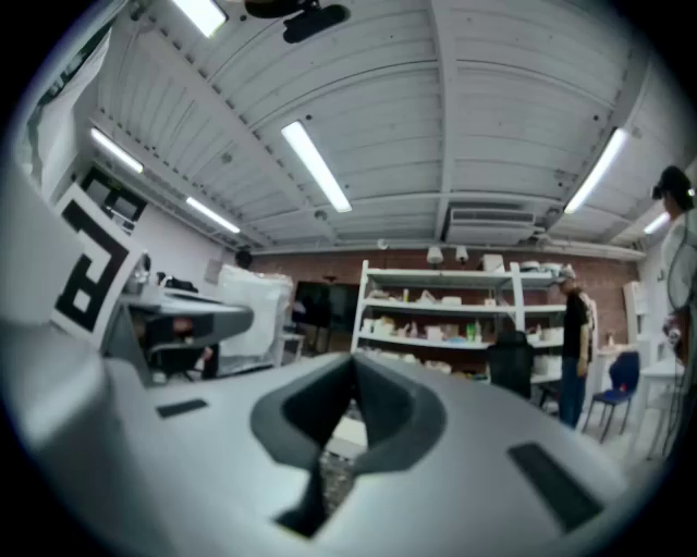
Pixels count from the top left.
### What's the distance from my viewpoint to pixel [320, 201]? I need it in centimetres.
about 243.5 centimetres

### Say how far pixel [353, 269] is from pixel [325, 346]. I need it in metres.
about 1.436 metres

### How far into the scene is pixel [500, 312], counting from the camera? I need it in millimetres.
about 1788 millimetres

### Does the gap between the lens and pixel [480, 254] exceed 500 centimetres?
no

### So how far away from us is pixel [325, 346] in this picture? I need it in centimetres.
about 237.7 centimetres

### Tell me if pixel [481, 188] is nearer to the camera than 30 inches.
no

